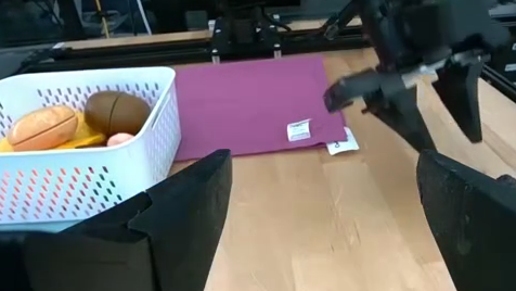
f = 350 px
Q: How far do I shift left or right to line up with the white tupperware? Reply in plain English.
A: The horizontal offset in the image from the tool tip to the white tupperware is 9 inches to the left.
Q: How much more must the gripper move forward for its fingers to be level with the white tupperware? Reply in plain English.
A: Moving straight along its axis, the tool tip reaches the level of the white tupperware after 8 inches.
